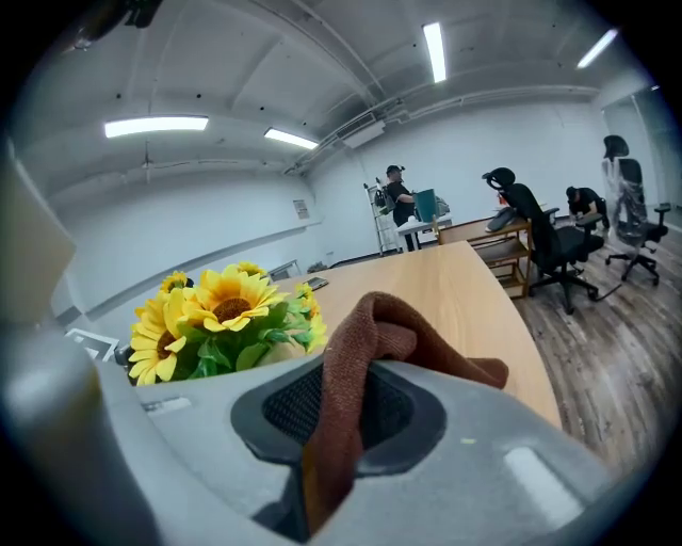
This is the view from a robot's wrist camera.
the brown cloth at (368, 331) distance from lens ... 0.3 ft
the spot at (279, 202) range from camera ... 12.0 ft
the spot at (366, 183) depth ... 12.4 ft
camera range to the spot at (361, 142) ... 10.5 ft
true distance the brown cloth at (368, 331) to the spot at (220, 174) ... 13.2 ft
